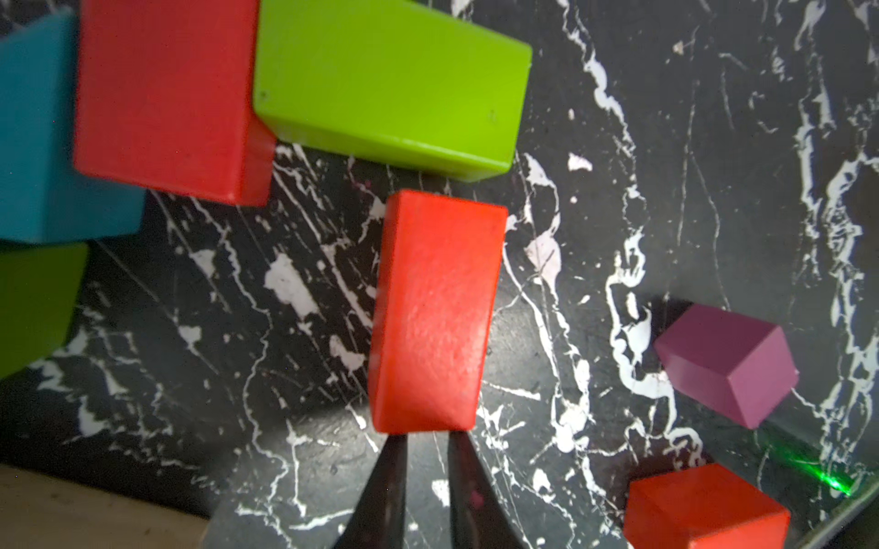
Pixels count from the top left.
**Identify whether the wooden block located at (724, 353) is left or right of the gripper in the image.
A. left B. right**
B

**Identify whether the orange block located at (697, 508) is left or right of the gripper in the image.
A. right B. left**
A

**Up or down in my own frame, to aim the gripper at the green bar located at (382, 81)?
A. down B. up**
B

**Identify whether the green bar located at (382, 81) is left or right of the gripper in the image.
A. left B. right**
A

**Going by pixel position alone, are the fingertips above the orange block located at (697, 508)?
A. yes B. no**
A

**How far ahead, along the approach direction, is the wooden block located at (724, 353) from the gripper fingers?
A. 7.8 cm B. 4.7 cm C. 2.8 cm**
C

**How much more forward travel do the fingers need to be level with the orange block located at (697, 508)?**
1.4 cm

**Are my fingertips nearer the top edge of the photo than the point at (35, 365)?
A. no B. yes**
A

